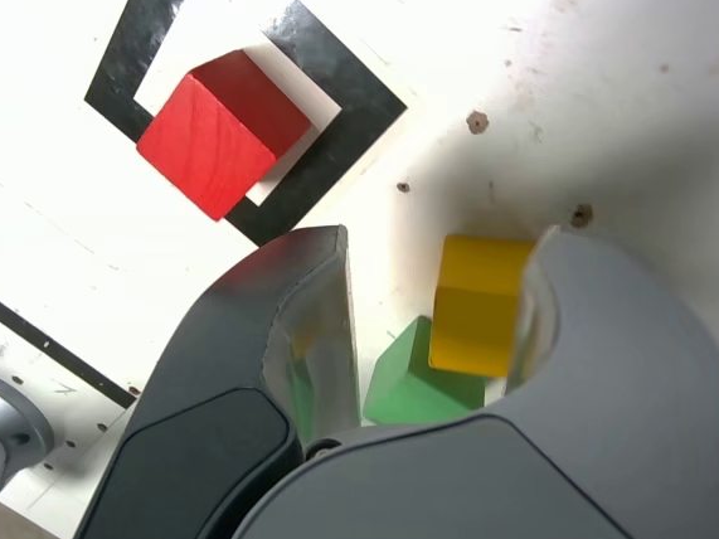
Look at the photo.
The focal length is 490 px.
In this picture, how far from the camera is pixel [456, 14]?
17 centimeters
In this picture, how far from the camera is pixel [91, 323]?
30 centimeters
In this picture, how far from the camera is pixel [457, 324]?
18 centimeters
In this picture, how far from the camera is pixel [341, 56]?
18 centimeters
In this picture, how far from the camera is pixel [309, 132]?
20 centimeters
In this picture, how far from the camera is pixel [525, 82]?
17 centimeters
